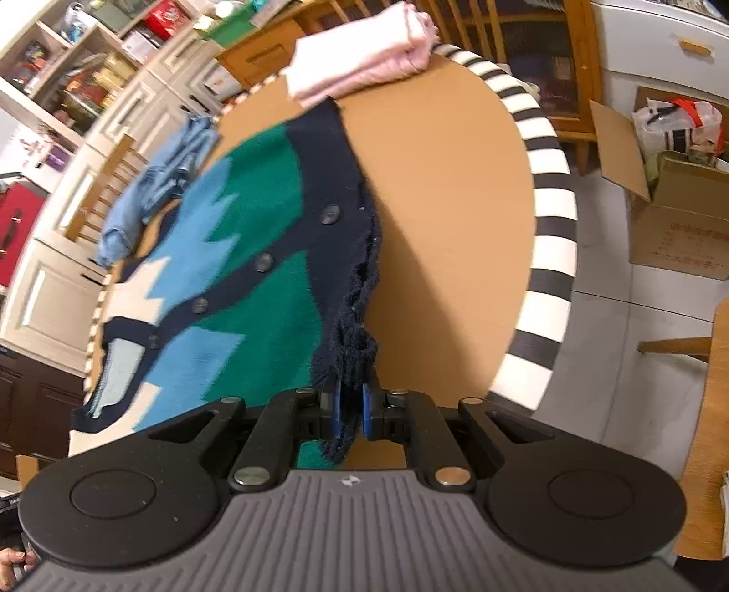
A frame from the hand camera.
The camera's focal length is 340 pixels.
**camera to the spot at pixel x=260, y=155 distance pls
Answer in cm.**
About 41.4 cm from the camera.

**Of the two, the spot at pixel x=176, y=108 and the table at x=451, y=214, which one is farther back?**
The spot at pixel x=176, y=108, by depth.

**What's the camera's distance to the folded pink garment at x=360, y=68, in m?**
Roughly 0.372 m from the viewpoint.

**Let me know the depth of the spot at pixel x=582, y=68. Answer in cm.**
56.1 cm.

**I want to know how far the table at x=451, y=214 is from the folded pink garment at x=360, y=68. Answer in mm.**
Roughly 269 mm in a straight line.

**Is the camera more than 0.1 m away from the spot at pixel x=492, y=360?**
Yep

